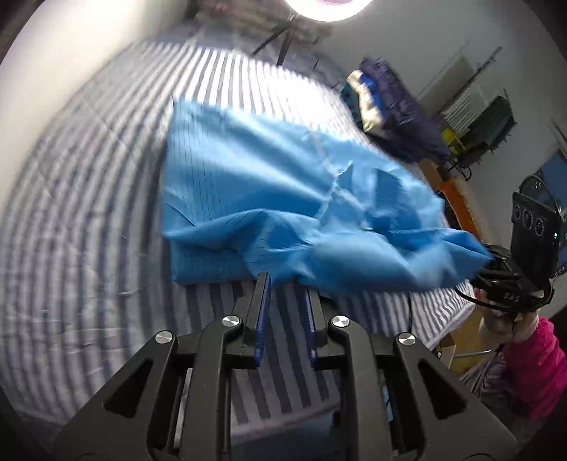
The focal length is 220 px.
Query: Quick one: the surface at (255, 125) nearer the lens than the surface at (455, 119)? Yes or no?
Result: Yes.
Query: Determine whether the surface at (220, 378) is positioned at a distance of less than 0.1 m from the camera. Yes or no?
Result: Yes.
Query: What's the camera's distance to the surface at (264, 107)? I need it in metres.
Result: Along the camera's viewing axis, the surface at (264, 107) is 0.375 m out.
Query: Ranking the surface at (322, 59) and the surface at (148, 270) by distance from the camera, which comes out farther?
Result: Seen from the camera, of the surface at (322, 59) and the surface at (148, 270) the further one is the surface at (322, 59).
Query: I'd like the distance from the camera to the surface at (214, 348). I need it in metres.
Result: The surface at (214, 348) appears at a camera distance of 0.062 m.
